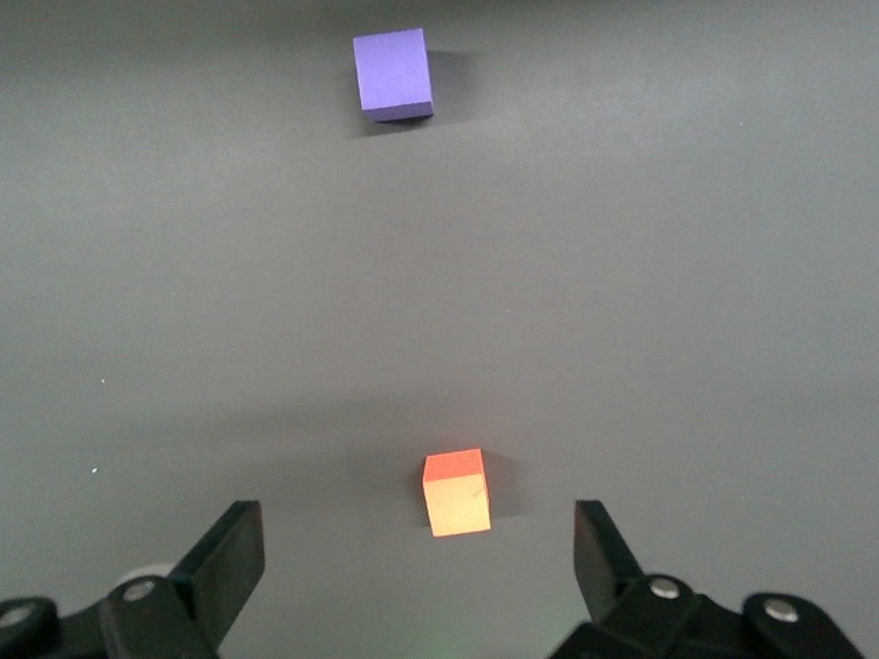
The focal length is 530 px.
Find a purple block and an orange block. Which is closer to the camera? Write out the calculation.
Purple block: at (394, 72), depth ~ 46.3 cm
Orange block: at (456, 493), depth ~ 54.3 cm
Comparison: 46.3 < 54.3
Closer to the camera: purple block
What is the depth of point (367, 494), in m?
0.61
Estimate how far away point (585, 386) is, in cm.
57.3
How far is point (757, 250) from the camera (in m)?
0.54
